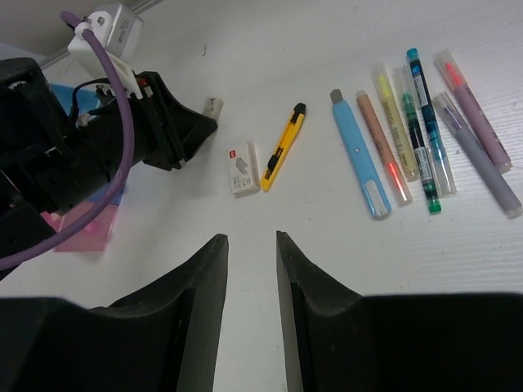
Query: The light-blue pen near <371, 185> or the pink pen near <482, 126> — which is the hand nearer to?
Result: Between the light-blue pen near <371, 185> and the pink pen near <482, 126>, the end effector is closest to the light-blue pen.
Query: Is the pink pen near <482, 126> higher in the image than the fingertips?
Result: Yes.
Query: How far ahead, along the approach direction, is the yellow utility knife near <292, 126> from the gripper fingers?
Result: The yellow utility knife near <292, 126> lies ahead of the gripper tips, along the gripper axis, by 20.4 cm.
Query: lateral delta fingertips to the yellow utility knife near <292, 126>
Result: Laterally, the yellow utility knife near <292, 126> lies away from the gripper tips by 3.9 cm to the right.
